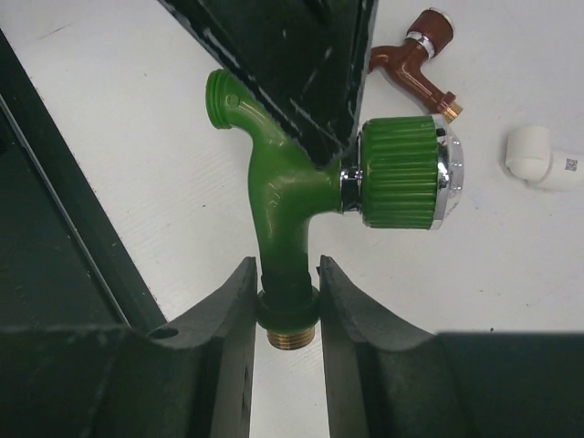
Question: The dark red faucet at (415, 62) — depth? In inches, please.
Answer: Estimated at 12.8 inches.

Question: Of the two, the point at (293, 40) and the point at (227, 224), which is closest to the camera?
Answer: The closer one is the point at (293, 40).

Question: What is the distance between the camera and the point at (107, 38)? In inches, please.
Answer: That's 13.5 inches.

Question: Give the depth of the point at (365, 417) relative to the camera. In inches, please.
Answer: Maybe 2.5 inches.

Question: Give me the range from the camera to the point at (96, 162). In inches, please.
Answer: Looks like 13.0 inches.

